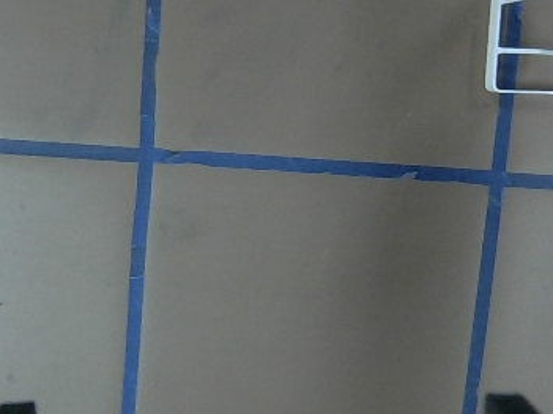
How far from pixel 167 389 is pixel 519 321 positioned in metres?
0.25

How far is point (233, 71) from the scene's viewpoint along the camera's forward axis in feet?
1.59

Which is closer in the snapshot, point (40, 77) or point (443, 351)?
point (40, 77)

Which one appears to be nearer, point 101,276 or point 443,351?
point 101,276

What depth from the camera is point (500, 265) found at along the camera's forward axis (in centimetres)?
52.6

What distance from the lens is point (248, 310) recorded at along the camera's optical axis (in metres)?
0.51

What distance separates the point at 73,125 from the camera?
1.571 feet

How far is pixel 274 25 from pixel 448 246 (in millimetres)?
192

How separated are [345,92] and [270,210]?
0.09 metres

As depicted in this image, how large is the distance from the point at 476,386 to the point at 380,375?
2.68 inches

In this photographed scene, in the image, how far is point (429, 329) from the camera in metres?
0.53

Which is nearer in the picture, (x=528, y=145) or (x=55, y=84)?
(x=55, y=84)

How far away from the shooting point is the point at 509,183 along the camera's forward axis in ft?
1.69

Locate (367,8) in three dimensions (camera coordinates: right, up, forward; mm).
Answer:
(60, 131, 485)

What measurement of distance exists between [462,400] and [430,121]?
7.80 inches

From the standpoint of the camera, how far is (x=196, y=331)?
51.3 cm

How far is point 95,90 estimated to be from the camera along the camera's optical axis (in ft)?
1.56

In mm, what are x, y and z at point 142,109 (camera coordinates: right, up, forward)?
(-89, 65, 482)

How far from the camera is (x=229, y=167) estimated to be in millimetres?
495

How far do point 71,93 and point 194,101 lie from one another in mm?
82

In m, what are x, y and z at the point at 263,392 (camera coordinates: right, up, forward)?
(-0.010, -0.130, 0.526)
